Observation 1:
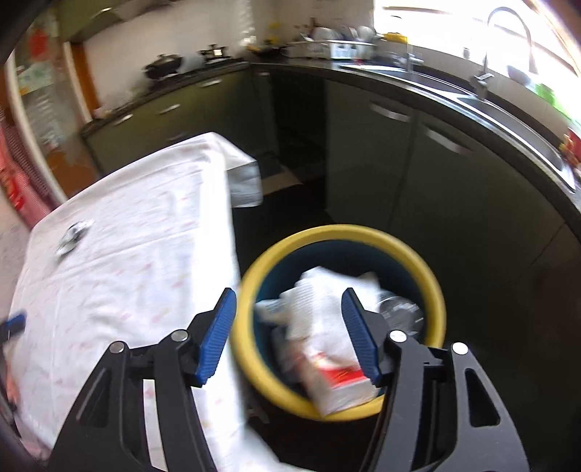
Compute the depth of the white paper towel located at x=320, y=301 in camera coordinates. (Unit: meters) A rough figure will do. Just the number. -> 0.23
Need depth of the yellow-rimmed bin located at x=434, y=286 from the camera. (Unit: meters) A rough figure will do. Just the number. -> 0.21
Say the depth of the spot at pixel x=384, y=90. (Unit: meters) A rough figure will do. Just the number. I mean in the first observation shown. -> 0.44
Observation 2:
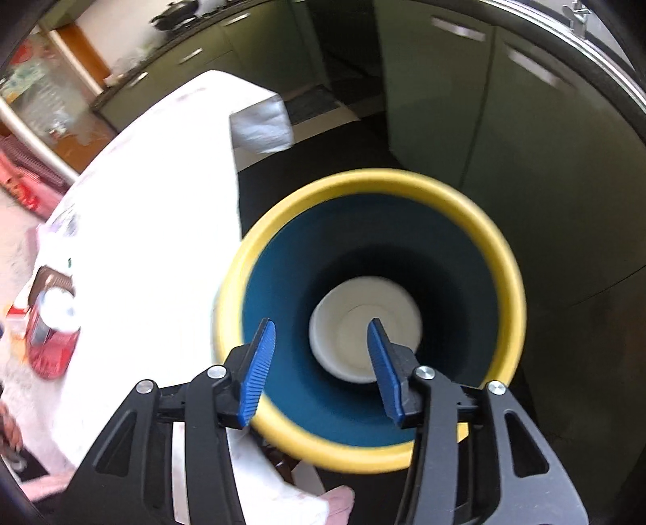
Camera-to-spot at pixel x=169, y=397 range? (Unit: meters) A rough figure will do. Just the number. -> 0.06
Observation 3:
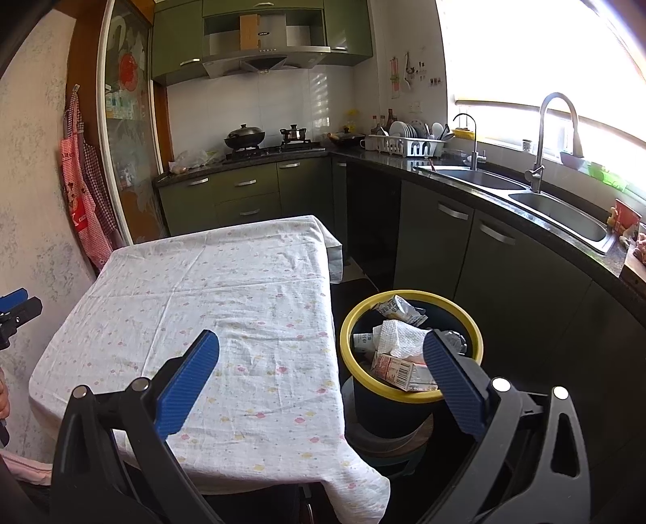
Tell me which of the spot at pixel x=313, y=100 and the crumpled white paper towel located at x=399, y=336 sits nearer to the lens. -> crumpled white paper towel located at x=399, y=336
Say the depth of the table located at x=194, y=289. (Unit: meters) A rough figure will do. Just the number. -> 0.42
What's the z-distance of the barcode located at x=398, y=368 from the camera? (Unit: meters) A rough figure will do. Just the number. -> 0.30
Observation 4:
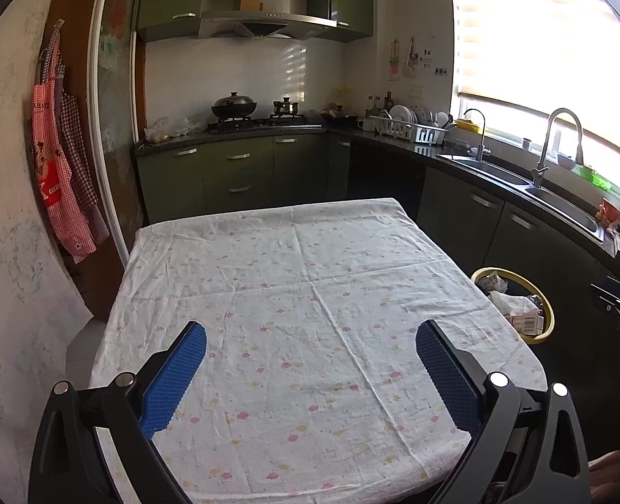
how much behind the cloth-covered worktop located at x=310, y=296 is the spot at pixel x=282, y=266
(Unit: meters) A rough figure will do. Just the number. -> 0.06
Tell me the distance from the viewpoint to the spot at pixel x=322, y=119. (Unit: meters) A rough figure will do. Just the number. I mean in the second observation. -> 1.18
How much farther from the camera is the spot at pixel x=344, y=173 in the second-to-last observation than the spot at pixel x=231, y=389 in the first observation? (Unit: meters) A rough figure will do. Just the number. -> 1.34
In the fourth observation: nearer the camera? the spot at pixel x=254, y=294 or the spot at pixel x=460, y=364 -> spot at pixel x=460, y=364
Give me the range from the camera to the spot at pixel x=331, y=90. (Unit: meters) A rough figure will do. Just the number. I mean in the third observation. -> 1.84
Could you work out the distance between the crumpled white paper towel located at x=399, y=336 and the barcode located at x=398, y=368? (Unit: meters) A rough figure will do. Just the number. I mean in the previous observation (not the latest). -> 0.07
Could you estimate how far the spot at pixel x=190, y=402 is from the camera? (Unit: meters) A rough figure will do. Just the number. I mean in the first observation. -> 0.05
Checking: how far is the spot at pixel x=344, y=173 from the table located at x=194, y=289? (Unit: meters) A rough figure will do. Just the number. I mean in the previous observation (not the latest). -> 1.31
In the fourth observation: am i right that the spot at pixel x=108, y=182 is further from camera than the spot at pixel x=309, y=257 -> Yes.
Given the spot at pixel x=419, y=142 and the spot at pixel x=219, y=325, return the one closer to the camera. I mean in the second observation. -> spot at pixel x=219, y=325
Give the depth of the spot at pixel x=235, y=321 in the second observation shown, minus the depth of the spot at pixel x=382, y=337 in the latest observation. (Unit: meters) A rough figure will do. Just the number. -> -0.14
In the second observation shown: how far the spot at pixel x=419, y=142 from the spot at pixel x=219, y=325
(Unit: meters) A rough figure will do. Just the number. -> 0.77
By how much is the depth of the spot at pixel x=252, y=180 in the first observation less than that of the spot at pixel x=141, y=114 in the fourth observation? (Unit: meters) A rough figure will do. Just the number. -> 0.88
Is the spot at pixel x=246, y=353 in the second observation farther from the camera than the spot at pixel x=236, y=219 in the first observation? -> No.
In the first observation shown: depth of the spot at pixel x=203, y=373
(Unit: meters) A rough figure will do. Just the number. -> 0.06
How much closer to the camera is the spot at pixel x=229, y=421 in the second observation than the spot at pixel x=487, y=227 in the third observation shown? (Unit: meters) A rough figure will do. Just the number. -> 0.48
